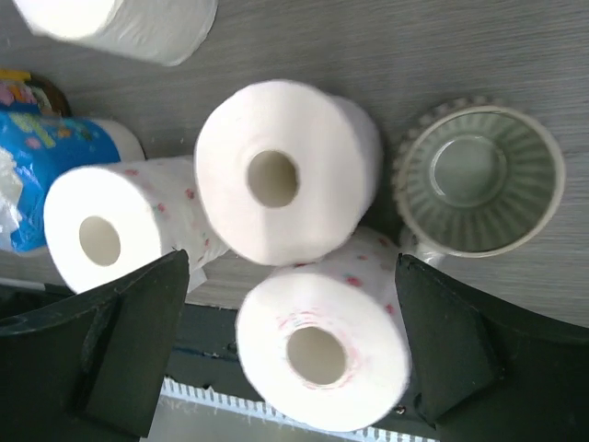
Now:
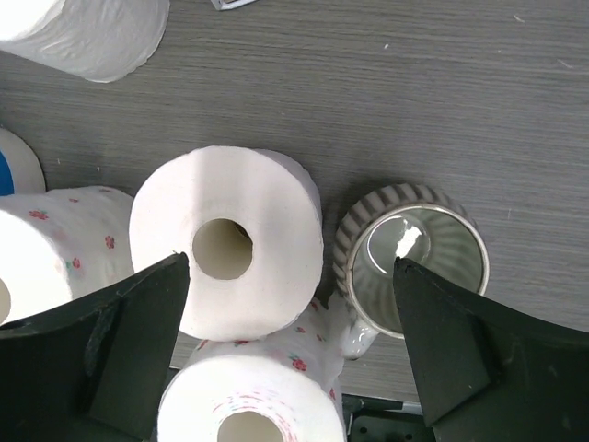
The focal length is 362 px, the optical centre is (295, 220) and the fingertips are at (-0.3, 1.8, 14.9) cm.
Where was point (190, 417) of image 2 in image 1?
[261, 334]
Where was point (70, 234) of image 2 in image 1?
[156, 186]
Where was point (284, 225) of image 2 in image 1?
[323, 149]
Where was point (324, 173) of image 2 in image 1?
[380, 108]
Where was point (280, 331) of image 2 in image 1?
[336, 255]
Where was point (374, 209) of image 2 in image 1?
[422, 125]
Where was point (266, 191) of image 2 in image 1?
[303, 119]
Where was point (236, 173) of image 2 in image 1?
[275, 105]
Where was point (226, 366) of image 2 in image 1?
[286, 285]
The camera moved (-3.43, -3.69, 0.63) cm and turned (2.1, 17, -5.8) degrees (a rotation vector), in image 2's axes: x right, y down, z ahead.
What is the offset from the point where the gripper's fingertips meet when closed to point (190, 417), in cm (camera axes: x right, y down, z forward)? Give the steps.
In image 1: (261, 334)
Lens distortion: small
With the camera's turn undone = (261, 334) rotated by (-2.1, -17, 5.8) degrees = (131, 349)
Disparity in y = 349 - 417 = -68 px
Pixels from centre = 349 - 220 = 129 px
Depth = (focal length * move down - pixels from centre * move ahead) / disparity = (362 * (-3.69) - 129 * 0.63) / (-68) = (-1335.78 - 81.27) / (-68) = -1417.05 / (-68) = 20.8 cm
Right of the camera ~ -6.2 cm
Down from the camera ~ 11.4 cm
From the fingertips = (right, down, depth) - fingertips = (-6.2, 11.4, 20.8) - (-0.3, 1.8, 14.9) = (-5.9, 9.6, 5.9) cm
Between the fingers? no
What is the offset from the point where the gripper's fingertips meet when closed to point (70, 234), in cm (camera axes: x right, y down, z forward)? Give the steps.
In image 1: (156, 186)
Lens distortion: small
With the camera's turn undone = (156, 186) rotated by (-2.1, -17, 5.8) degrees = (18, 172)
Disparity in y = 172 - 234 = -62 px
Pixels from centre = 172 - 220 = -48 px
Depth = (focal length * move down - pixels from centre * move ahead) / disparity = (362 * (-3.69) - (-48) * 0.63) / (-62) = (-1335.78 - (-30.24)) / (-62) = -1305.54 / (-62) = 21.1 cm
Right of the camera ~ -13.3 cm
Down from the camera ~ 0.8 cm
From the fingertips = (right, down, depth) - fingertips = (-13.3, 0.8, 21.1) - (-0.3, 1.8, 14.9) = (-13.0, -1.0, 6.2) cm
Between the fingers? no
